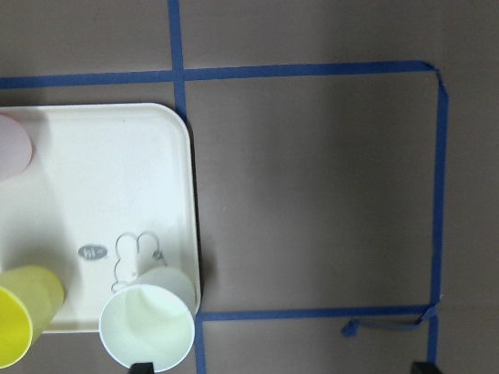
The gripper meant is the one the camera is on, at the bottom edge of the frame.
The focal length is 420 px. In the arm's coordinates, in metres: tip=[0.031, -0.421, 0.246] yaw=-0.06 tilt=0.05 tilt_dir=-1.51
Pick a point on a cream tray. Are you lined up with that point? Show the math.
Cream tray: pixel (96, 182)
Where the gripper would land: (266, 237)
Offset right in the image ~ -0.159 m
Offset up in the image ~ 0.058 m
Image right, in the arm's axes = (cos(yaw), sin(yaw)) = (cos(-0.06), sin(-0.06)) = (0.998, -0.060)
Image up, in the arm's axes = (-sin(yaw), cos(yaw)) = (0.060, 0.998)
Move = offset right * image right + offset up * image up = -0.159 * (0.998, -0.060) + 0.058 * (0.060, 0.998) = (-0.155, 0.067) m
Target = tip + move = (0.031, -0.421) + (-0.155, 0.067) = (-0.124, -0.354) m
Length of the move = sqrt((-0.155)**2 + 0.067**2) = 0.169 m
Lined up (within 0.02 m)? 0.169 >= 0.02, so no
